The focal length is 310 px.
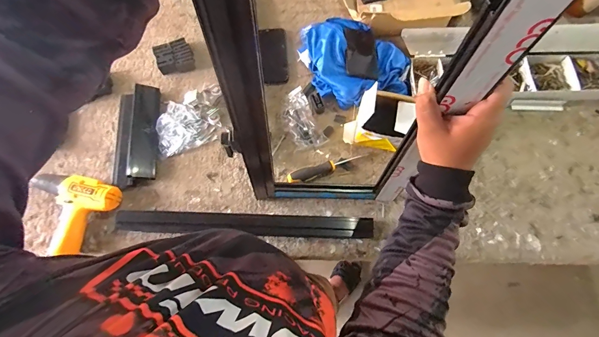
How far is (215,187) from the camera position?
0.705 m

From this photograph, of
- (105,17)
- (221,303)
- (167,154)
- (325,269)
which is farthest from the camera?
(325,269)

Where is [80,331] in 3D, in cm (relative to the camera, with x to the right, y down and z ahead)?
(-13.1, 9.7, 18.4)

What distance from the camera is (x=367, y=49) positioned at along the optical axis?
0.859 meters

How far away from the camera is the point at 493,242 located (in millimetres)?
659

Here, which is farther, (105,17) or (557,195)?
(557,195)

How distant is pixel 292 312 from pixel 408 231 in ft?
0.554

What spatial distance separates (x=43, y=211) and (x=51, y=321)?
2.133ft

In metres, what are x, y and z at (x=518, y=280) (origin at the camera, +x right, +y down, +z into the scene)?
(0.947, 0.484, 1.341)

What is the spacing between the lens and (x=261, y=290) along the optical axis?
13.55 inches

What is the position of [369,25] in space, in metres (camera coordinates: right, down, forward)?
(0.182, -0.370, 0.799)

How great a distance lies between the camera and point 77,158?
718 mm

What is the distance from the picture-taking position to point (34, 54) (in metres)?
0.140

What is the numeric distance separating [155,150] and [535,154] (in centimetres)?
88.5

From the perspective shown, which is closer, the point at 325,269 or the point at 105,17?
the point at 105,17

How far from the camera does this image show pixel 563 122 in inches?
29.27

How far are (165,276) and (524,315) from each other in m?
1.587

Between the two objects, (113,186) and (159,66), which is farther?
(159,66)

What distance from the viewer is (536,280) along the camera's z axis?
4.272ft

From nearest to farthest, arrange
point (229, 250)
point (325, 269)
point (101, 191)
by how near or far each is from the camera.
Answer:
point (229, 250) < point (101, 191) < point (325, 269)

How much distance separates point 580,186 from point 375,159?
18.22 inches

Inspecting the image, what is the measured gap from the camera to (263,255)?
1.391 ft

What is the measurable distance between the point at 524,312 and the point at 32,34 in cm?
173.0
